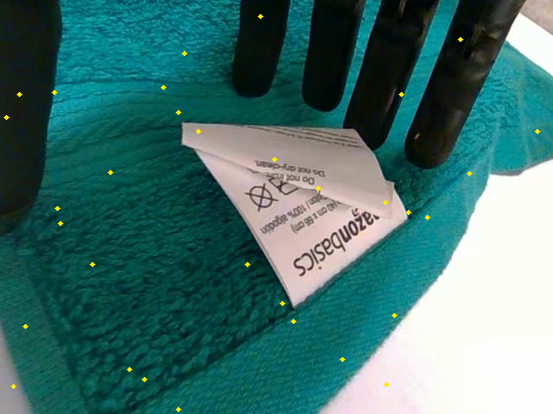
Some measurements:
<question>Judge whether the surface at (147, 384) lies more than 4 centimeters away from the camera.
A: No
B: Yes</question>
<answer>B</answer>
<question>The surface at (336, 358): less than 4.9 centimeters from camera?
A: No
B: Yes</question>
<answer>A</answer>
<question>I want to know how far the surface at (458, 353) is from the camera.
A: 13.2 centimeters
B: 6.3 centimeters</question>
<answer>A</answer>
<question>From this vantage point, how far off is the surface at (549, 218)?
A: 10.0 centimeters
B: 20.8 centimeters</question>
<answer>B</answer>
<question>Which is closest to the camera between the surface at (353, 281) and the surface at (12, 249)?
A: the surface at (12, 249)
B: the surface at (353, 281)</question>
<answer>A</answer>
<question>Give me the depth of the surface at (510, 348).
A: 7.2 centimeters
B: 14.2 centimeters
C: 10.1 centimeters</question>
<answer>B</answer>
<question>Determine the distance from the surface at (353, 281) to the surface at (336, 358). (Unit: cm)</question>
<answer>2.2 centimeters</answer>
